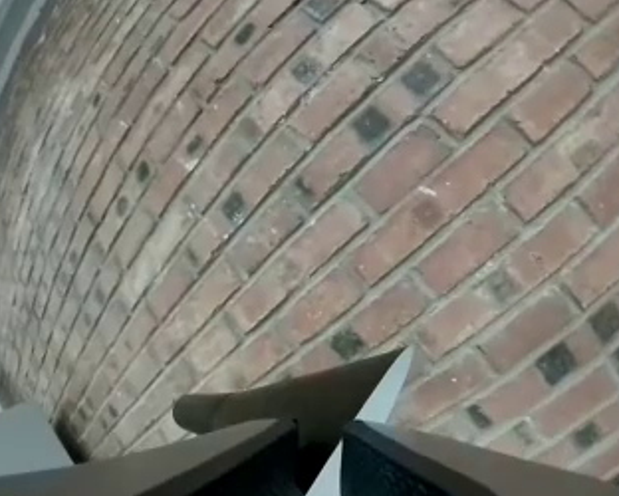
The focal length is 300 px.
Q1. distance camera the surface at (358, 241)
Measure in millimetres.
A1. 348 mm

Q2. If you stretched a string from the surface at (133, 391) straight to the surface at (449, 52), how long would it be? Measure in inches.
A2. 29.5 in

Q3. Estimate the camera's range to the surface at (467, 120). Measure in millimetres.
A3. 297 mm

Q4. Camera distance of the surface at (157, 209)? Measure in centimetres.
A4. 45.6 cm

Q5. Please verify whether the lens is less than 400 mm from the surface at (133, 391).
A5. no

